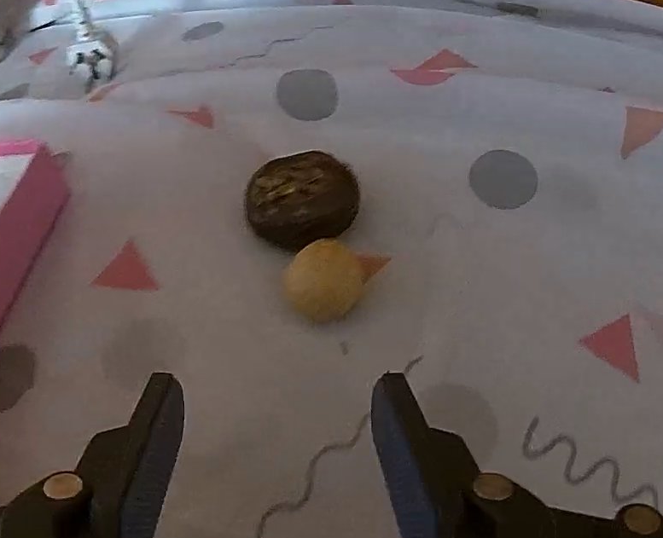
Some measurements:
Operator: I'm trying to figure out how much farther back pixel column 215, row 39 is than the patterned tablecloth @ column 630, row 248. Any idea, in inches? A rough figure will do.
Robot: ~5 in
Operator: Camera distance of the dark round fruit @ column 303, row 201, in inches? A rough figure will do.
Robot: ~7 in
Operator: What is the depth value of the small tan fruit @ column 324, row 280, in inches? A rough figure will do.
Robot: ~7 in
Operator: From the camera's point of view, which is nearer: pixel column 636, row 72 or pixel column 20, row 233?
Robot: Pixel column 20, row 233
Operator: What is the distance between the camera and pixel column 440, row 16, in inches? A rough figure will do.
Robot: ~12 in
